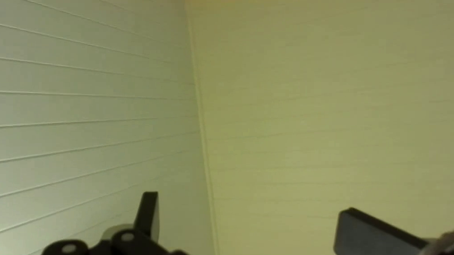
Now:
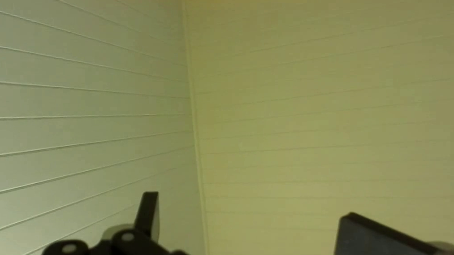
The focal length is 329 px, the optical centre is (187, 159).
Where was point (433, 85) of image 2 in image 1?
[446, 60]
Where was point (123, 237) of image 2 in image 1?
on the gripper
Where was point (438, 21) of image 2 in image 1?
out of view
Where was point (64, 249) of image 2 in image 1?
on the gripper
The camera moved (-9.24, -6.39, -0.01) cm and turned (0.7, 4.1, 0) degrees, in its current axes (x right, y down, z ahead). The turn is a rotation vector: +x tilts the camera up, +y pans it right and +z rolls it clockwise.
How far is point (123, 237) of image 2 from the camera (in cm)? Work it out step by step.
In image 1: it moves with the camera, so can't triangulate
Estimated depth ≈ 11.4 cm
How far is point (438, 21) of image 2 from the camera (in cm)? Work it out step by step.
In image 1: out of view, so can't triangulate
Estimated depth ≈ 127.6 cm
